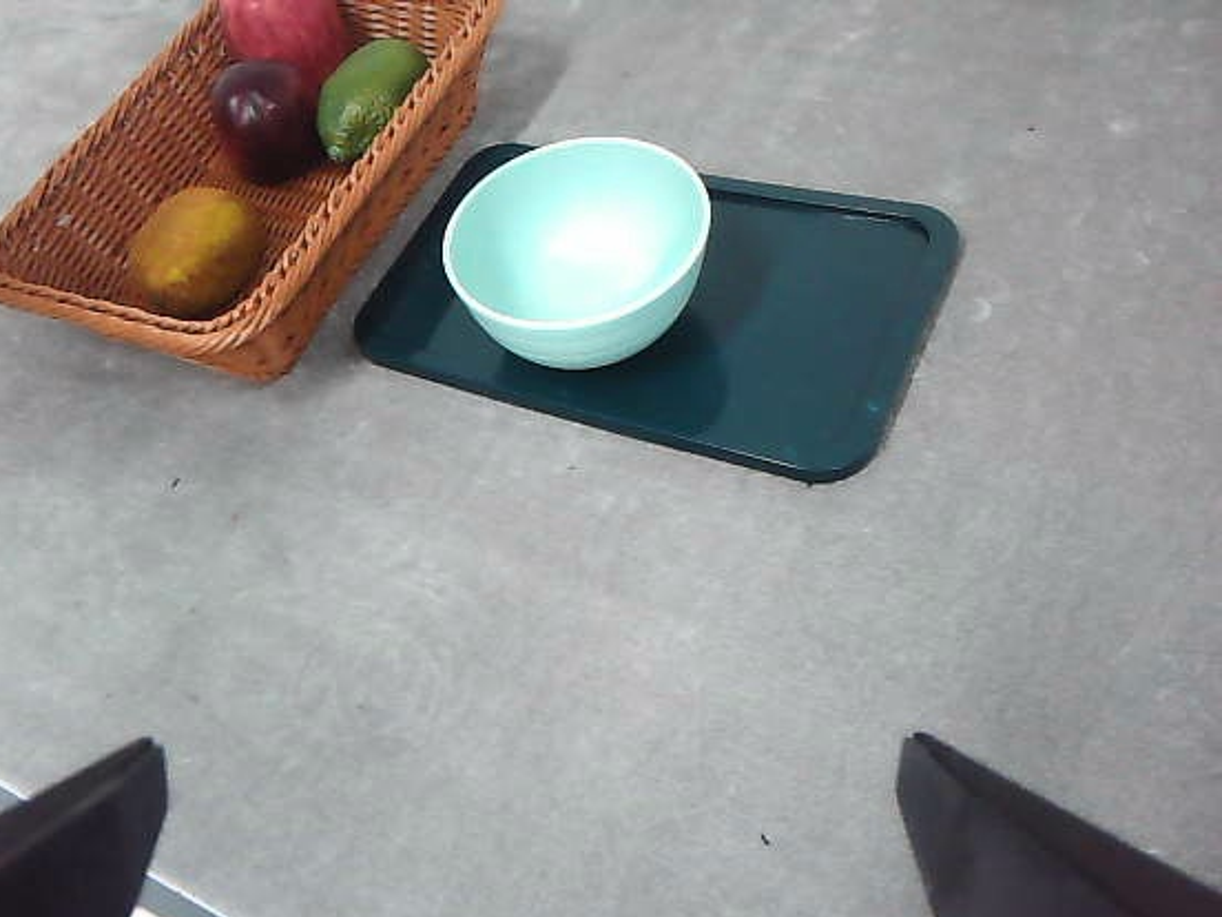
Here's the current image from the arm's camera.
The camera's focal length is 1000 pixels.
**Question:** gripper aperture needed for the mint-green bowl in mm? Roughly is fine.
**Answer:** 116 mm

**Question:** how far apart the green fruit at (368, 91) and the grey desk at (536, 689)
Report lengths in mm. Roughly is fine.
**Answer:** 338 mm

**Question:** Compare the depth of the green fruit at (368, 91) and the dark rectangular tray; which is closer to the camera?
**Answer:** The dark rectangular tray

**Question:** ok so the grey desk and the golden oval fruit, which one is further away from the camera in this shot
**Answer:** The golden oval fruit

